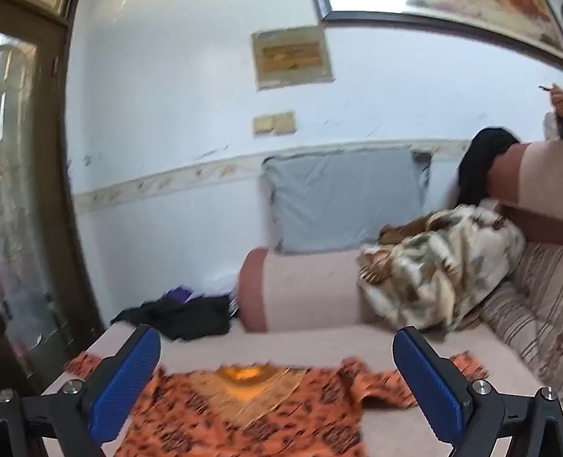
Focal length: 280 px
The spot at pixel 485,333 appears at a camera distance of 578 millimeters.
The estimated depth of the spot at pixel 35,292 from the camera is 808 millimeters.
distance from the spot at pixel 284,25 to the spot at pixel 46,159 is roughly 1186 millimeters
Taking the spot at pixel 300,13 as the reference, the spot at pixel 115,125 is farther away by 156 millimeters.
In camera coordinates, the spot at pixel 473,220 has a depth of 641 millimeters.
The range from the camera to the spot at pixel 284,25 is 940 millimeters.
